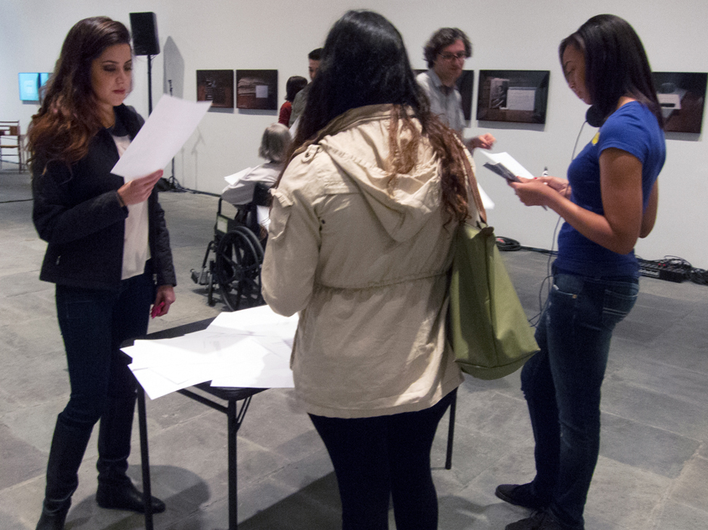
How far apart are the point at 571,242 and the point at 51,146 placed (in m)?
1.33

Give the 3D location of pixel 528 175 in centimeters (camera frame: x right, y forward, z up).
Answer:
(50, 191, 26)

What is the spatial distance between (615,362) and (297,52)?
18.2 ft

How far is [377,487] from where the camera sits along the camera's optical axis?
4.38ft

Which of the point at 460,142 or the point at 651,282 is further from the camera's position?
the point at 651,282

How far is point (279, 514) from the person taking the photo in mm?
2138

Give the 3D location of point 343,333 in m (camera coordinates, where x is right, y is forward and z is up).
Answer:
(-0.02, 1.22, -0.13)

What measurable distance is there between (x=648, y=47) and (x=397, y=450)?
502cm

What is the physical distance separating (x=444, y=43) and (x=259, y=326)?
1.94 meters

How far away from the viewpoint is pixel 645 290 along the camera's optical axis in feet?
16.1

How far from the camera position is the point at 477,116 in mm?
6282

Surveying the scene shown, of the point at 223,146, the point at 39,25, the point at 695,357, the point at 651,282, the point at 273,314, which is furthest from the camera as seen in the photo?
the point at 39,25

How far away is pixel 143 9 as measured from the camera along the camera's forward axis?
30.2 feet

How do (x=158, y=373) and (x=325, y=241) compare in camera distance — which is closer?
(x=325, y=241)

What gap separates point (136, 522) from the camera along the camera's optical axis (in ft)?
6.74

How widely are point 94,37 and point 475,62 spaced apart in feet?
16.6

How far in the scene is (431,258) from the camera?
4.18 feet

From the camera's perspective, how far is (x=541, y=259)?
581cm

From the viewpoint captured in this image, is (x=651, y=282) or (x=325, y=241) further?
(x=651, y=282)

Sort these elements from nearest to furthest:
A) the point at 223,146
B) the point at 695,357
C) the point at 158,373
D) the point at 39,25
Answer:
the point at 158,373, the point at 695,357, the point at 223,146, the point at 39,25

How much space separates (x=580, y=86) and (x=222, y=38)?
753 cm

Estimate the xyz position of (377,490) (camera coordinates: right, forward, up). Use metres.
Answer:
(0.05, 1.34, -0.46)

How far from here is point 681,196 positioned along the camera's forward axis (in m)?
5.37
